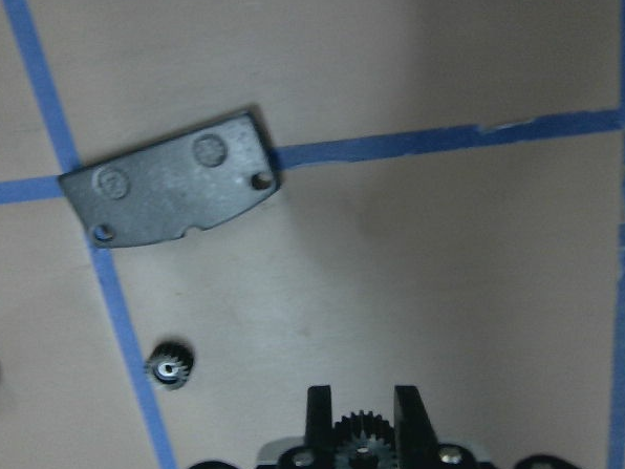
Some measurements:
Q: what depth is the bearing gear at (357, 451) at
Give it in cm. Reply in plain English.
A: 14.2 cm from the camera.
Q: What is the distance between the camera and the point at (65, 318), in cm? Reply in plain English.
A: I'd estimate 23.9 cm.
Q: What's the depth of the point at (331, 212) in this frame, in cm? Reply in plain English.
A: That's 21.6 cm.
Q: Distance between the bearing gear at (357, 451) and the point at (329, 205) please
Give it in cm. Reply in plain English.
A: Just about 10.6 cm.
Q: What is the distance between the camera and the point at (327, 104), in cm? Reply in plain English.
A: Looks like 20.1 cm.
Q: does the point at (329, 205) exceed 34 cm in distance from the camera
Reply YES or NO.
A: NO
